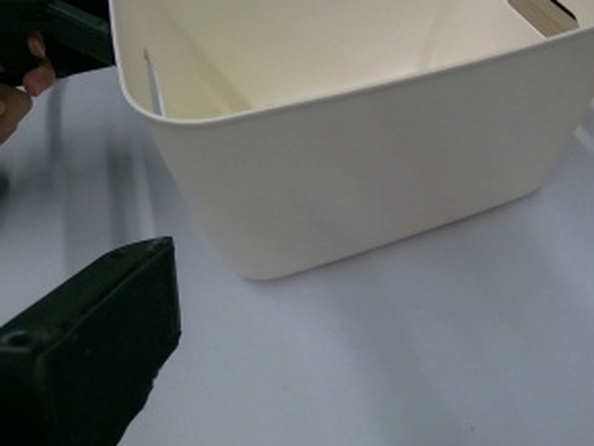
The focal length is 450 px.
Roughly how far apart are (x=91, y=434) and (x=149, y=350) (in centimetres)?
1.6

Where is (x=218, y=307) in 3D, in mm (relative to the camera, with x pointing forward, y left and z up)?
(294, 49, -54)

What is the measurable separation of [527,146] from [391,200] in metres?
0.088

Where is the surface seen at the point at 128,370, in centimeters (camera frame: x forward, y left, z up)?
(7.4, 2.6, -2.3)

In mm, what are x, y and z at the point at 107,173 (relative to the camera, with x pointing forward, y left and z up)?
(373, 148, 39)

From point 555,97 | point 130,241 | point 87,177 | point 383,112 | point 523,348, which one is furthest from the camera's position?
point 87,177

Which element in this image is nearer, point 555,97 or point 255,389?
point 555,97

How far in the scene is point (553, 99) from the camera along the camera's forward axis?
22.1 centimetres

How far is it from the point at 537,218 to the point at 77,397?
31.7 centimetres

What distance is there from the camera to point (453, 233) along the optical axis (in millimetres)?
305

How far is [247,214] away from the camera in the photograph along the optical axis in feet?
0.756

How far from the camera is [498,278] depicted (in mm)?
281

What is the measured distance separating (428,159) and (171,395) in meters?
0.195

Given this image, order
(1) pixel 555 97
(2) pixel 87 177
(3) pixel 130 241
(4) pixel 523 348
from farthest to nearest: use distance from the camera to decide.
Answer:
(2) pixel 87 177 → (3) pixel 130 241 → (4) pixel 523 348 → (1) pixel 555 97

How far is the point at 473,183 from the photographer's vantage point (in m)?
0.264

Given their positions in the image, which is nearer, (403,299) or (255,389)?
(255,389)

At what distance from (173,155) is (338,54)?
0.757 ft

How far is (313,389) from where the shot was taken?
0.841 ft

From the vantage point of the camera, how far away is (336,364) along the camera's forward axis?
0.263 metres

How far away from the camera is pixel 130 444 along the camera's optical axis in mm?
253

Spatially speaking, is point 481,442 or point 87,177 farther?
point 87,177

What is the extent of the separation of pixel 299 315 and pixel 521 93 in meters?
0.180

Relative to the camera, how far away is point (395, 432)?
9.33 inches
